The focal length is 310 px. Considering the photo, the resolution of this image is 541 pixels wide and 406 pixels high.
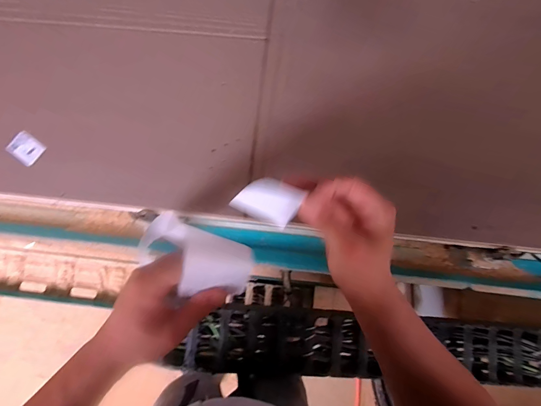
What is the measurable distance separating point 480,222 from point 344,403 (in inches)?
39.96

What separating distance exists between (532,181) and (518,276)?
212 millimetres

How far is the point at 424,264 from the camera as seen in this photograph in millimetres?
712

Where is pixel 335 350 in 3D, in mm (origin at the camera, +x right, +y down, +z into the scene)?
(157, 354, 754)

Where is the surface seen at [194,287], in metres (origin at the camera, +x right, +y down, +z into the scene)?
(-0.069, 0.076, 0.283)

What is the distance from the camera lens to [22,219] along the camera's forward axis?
76.5 centimetres

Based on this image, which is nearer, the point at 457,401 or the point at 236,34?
the point at 457,401

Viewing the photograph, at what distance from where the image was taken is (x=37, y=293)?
1.274m

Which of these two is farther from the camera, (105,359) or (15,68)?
(15,68)

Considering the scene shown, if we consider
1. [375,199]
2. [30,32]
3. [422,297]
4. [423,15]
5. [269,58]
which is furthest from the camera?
[422,297]

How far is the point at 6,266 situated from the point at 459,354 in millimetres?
1624

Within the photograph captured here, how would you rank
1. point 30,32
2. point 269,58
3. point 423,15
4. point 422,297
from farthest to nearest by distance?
point 422,297 > point 30,32 > point 423,15 > point 269,58

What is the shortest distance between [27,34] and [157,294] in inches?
33.31

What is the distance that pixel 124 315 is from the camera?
0.919 ft

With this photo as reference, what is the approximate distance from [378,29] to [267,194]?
623 millimetres

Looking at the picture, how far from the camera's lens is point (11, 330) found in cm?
143.3

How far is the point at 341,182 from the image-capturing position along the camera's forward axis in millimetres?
271

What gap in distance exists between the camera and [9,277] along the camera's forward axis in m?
1.242

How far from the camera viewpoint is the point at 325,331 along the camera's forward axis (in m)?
0.792

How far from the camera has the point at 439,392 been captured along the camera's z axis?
0.282 m

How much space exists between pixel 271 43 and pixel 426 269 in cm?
59.0

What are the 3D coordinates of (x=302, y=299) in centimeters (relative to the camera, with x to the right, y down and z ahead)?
(11.2, 33.8, 109.6)

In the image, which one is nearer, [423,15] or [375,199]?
[375,199]
